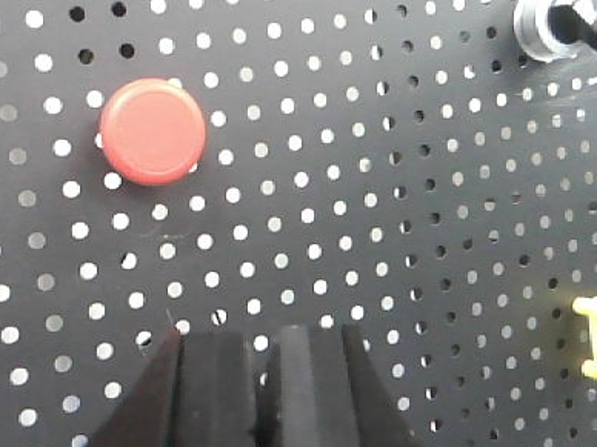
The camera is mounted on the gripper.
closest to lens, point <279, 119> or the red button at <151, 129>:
The red button at <151, 129>
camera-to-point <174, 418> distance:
0.09 m
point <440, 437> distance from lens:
0.37 m
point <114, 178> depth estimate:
0.29 m
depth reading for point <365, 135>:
0.34 m
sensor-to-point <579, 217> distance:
0.40 m
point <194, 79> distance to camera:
0.30 m
